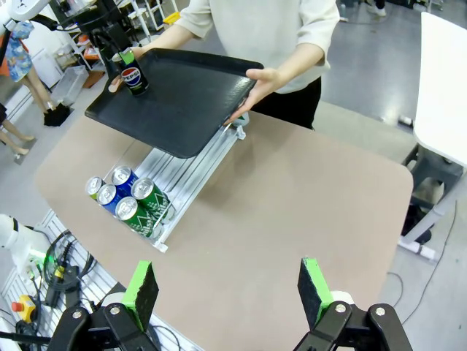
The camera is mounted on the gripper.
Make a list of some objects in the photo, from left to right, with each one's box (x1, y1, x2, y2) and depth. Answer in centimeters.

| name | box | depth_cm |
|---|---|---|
| clear plastic bin | [51, 66, 89, 106] | 260.1 |
| green soda can | [85, 176, 106, 200] | 57.2 |
| blue soda can | [97, 184, 122, 216] | 52.4 |
| blue soda can | [112, 166, 138, 197] | 54.2 |
| green soda can | [115, 197, 163, 238] | 49.4 |
| green soda can | [131, 178, 175, 223] | 51.0 |
| silver metal rack | [134, 125, 245, 252] | 67.7 |
| green soda can | [232, 113, 250, 127] | 71.6 |
| white table | [401, 12, 467, 245] | 63.9 |

